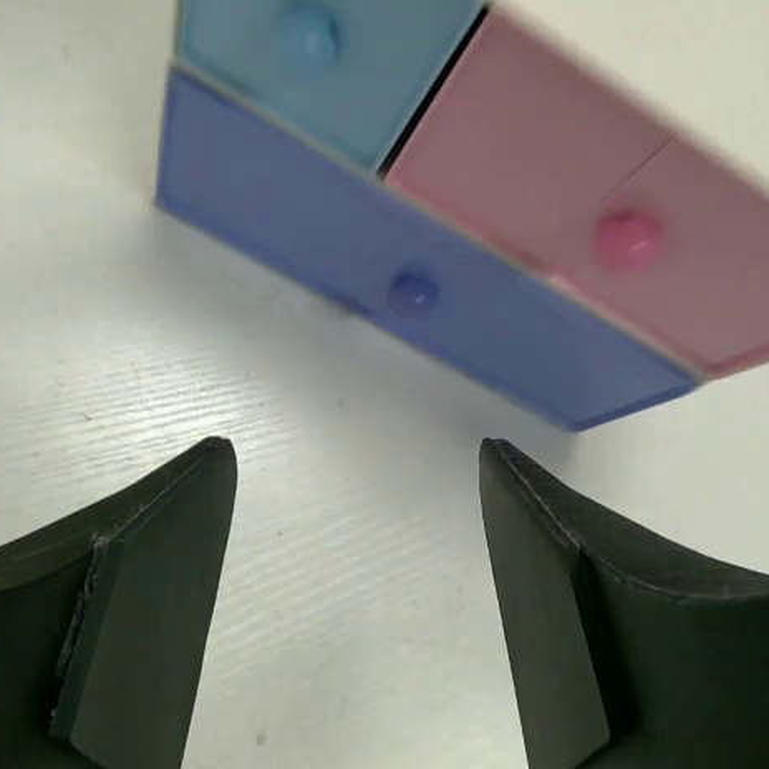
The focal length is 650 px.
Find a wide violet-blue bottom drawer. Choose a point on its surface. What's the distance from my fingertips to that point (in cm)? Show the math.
Where the fingertips would meet: at (355, 451), depth ≈ 14.9 cm
Wide violet-blue bottom drawer: at (410, 289), depth ≈ 25.4 cm
Forward = object depth - fingertip depth = 25.4 - 14.9 = 10.5 cm
Right of the fingertips ≈ 1.7 cm
Down from the fingertips ≈ -5.2 cm
Straight-line distance = sqrt(forward^2 + right^2 + down^2) = sqrt(10.5^2 + 1.7^2 + (-5.2)^2) = 11.8 cm
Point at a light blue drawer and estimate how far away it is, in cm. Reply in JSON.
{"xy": [302, 40], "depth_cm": 16.9}
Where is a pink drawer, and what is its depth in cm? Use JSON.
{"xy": [625, 239], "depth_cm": 19.2}
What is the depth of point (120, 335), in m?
0.254
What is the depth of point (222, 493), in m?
0.138
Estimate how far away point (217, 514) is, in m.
0.134
